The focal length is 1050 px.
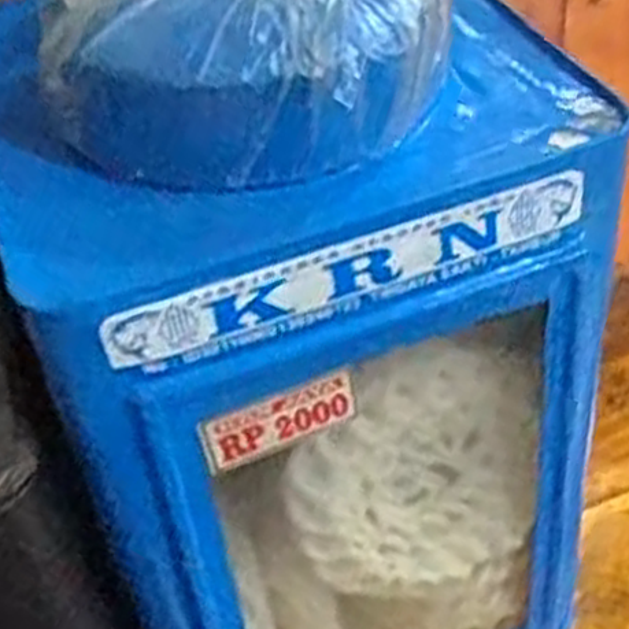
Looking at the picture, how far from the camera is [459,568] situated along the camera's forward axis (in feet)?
1.719

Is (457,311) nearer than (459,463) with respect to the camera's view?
Yes

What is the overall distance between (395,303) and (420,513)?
15.9 centimetres

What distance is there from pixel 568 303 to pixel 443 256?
0.067 m

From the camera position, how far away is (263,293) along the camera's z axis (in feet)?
1.185

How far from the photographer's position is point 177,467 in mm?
397

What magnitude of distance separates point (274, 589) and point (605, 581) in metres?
0.235

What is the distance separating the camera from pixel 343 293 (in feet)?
1.229

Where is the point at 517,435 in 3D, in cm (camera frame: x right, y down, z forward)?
(9.4, 5.6, 48.5)

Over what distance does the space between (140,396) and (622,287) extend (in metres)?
0.537

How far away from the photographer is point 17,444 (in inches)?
14.91

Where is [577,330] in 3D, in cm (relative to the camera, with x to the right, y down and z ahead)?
(11.1, 0.7, 43.6)

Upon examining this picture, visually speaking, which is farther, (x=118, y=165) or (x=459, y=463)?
(x=459, y=463)

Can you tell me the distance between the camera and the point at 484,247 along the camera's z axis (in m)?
0.384

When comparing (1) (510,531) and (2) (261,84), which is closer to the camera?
(2) (261,84)

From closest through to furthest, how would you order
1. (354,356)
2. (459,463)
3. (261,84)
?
1. (261,84)
2. (354,356)
3. (459,463)

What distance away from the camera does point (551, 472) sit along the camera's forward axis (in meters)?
0.499

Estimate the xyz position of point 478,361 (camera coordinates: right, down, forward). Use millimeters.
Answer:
(72, 20, 458)

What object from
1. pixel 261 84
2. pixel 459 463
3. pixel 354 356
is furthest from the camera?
pixel 459 463

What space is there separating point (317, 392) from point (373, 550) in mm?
138

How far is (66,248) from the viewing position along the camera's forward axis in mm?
377

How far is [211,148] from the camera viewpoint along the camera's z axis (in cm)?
37.7

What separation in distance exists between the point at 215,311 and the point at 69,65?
0.107 metres
